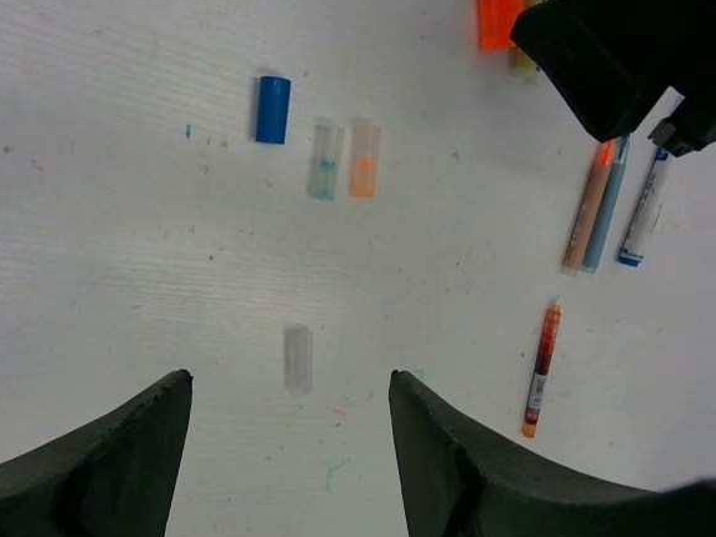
Operator: Report fingertip-to-blue cap at column 275, row 89 range.
Robot: 0.152 meters
Operator: Robot self-check: advance 0.1 meters in gripper direction; still short of the blue pen at column 595, row 247? Write 1 for yes and 0 for no.
Robot: 1
Operator: is the gripper right of the blue pen at column 595, row 247
Write 1 for yes and 0 for no.
Robot: 0
